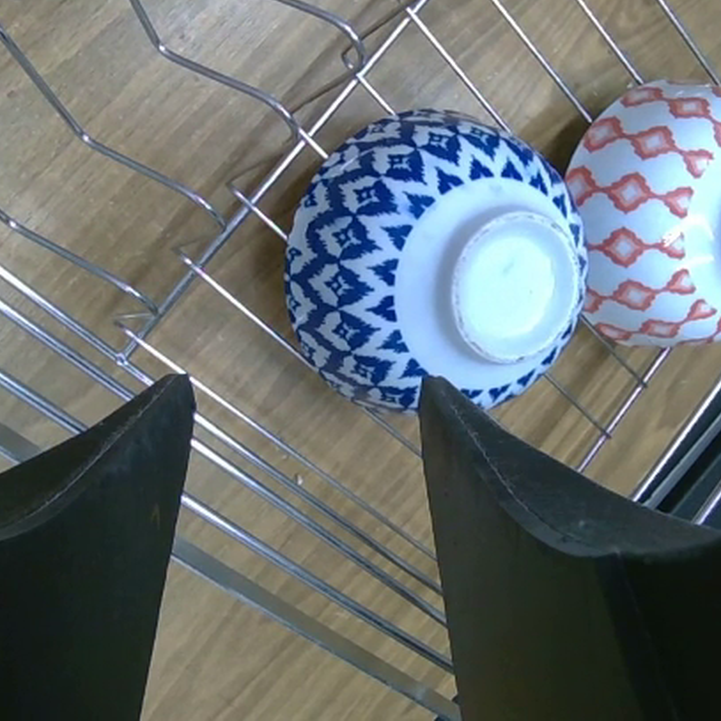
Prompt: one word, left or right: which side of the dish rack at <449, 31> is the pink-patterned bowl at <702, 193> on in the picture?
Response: right

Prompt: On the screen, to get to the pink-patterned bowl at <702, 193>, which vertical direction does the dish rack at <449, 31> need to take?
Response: down

